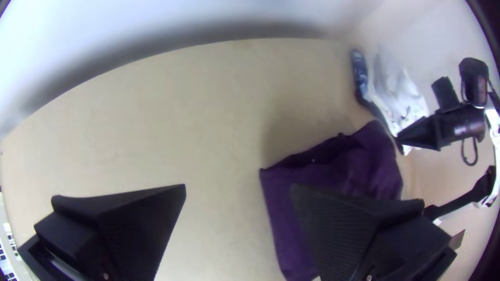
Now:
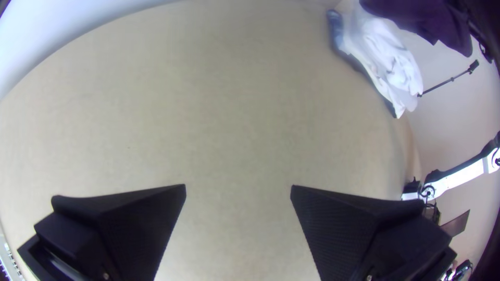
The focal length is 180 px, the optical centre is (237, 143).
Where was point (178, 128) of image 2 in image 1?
[240, 196]
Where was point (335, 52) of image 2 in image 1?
[358, 99]
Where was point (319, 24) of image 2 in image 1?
[344, 68]
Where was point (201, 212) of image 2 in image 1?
[259, 262]
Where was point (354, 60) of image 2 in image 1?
[374, 106]
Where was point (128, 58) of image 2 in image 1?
[178, 114]
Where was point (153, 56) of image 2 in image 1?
[206, 115]
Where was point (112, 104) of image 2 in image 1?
[169, 170]
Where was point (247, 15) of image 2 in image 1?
[288, 65]
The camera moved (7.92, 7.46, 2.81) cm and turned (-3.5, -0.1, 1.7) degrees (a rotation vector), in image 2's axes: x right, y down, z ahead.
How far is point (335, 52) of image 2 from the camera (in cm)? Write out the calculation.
In image 1: (358, 99)
Lens distortion: too large to triangulate
Depth ≈ 35.2 cm
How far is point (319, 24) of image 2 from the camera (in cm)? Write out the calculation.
In image 1: (344, 68)
Lens distortion: too large to triangulate
Depth ≈ 37.2 cm
